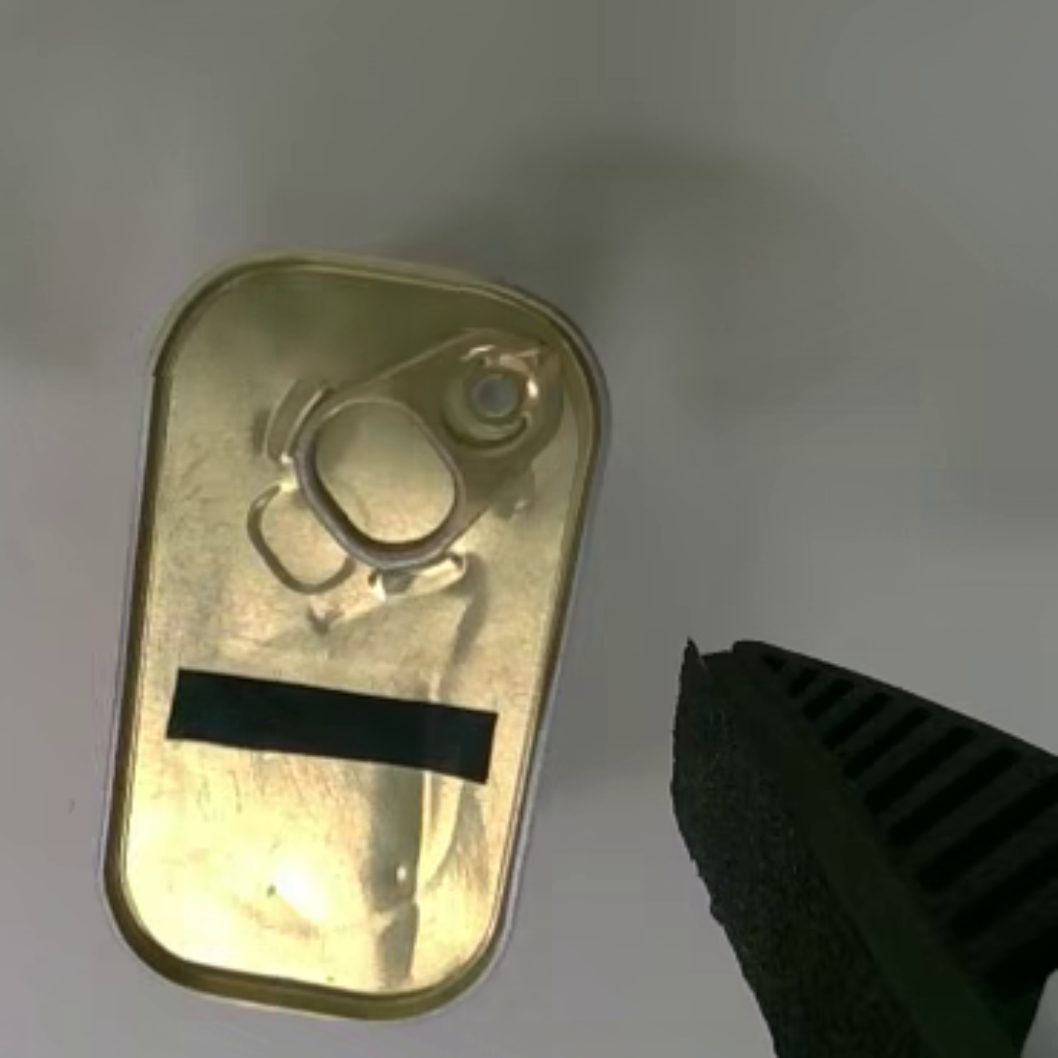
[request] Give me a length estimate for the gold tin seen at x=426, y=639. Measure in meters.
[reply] That's around 0.103 meters.
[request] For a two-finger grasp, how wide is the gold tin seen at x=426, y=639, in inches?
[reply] My estimate is 2.3 inches.
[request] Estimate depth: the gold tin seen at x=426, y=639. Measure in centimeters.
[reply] Somewhere near 15.2 centimeters.
